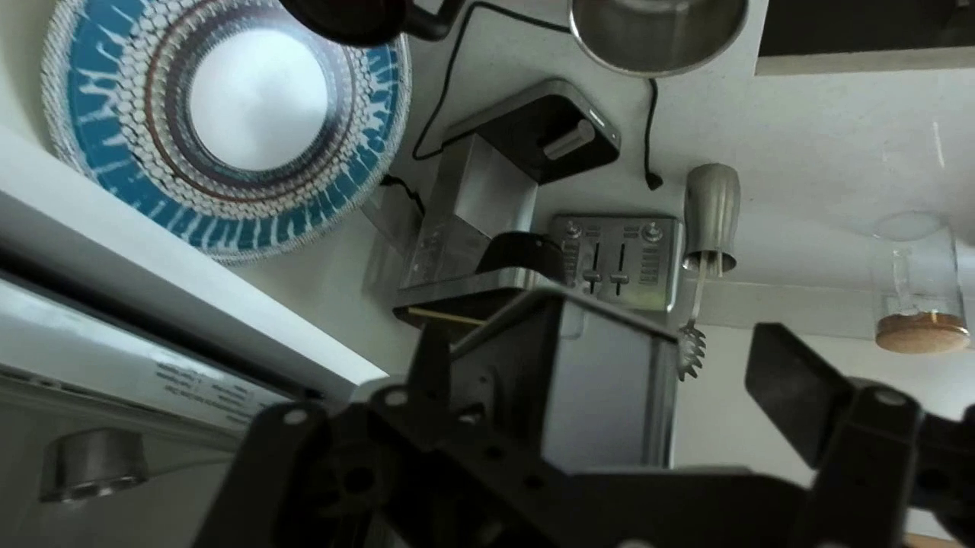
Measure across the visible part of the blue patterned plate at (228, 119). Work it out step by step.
True span: about 41.0 cm
Edges: (51, 131), (402, 131)
Apparent span = 402 - 51 = 351 px
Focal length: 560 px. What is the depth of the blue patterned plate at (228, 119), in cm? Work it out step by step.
Depth = focal length * true span / apparent span = 560 * 41.0 / 351 = 65.4 cm
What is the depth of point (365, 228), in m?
1.02
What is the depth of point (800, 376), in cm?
13.3
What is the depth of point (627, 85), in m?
0.76
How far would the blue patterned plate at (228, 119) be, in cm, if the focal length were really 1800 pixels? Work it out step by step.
Depth = focal length * true span / apparent span = 1800 * 41.0 / 351 = 210.3 cm
